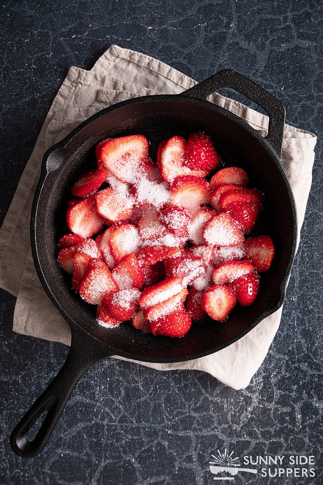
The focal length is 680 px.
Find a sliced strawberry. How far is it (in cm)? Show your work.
Location: (125, 156)
Edges: (110, 172), (145, 136)
Apparent size = √((145 − 110)² + (172 − 136)²) = 50 px
True size ≈ 4.4 cm
Depth = focal length × true size ÷ apparent size = 680 × 4.4 ÷ 50 = 59.8 cm
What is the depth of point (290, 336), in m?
0.635
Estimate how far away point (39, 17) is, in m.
0.637
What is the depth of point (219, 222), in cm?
57.8
